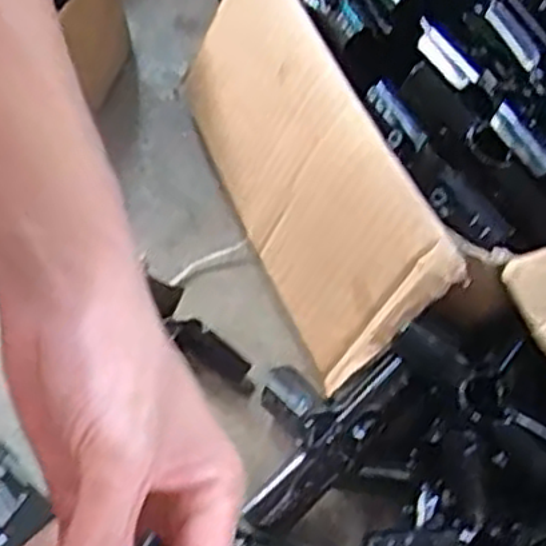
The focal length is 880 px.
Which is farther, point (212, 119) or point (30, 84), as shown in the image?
point (212, 119)

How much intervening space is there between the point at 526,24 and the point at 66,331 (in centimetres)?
33.2

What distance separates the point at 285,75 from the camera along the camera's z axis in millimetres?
606

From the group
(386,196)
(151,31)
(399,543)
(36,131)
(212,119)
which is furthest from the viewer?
(151,31)

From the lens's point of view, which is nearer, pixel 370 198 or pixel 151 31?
pixel 370 198

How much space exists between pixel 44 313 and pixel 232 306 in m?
0.29

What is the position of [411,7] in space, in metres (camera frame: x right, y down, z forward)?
(0.089, -0.167, 0.559)

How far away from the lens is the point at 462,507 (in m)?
0.45

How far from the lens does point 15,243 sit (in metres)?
0.34

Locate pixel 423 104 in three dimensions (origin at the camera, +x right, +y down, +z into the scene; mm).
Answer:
(90, -99, 518)

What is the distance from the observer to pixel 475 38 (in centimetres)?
52.7

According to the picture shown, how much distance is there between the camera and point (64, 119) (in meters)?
0.35

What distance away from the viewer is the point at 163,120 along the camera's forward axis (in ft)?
2.36

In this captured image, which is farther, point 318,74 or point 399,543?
point 318,74

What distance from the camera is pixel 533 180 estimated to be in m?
0.47

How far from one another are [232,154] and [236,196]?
0.03 metres

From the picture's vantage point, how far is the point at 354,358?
0.52 metres

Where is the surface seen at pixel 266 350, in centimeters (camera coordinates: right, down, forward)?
(-0.4, 5.2, 58.2)

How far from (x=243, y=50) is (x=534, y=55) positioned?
0.23 metres

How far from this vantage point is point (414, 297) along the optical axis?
48.4cm

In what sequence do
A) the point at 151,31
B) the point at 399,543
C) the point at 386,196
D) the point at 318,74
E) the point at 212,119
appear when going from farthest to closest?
the point at 151,31 → the point at 212,119 → the point at 318,74 → the point at 386,196 → the point at 399,543

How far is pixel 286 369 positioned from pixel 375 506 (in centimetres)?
10.3

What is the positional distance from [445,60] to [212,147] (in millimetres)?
208
